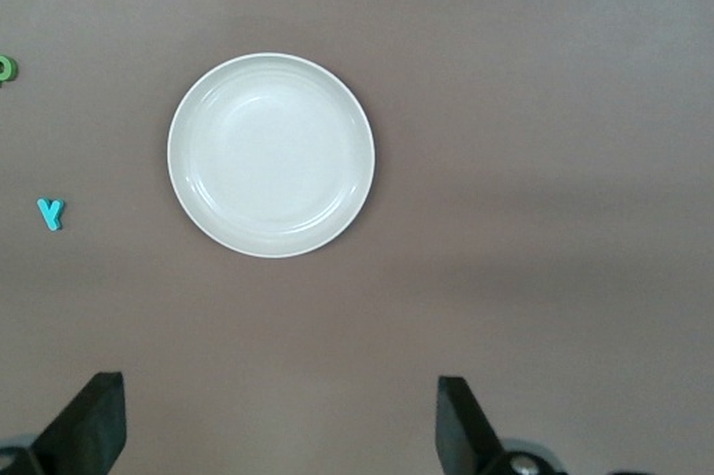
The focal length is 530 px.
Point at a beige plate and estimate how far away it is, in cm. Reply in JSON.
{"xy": [272, 154], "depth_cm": 52.9}
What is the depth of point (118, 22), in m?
0.506
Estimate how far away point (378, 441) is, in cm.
60.6
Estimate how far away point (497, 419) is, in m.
0.595
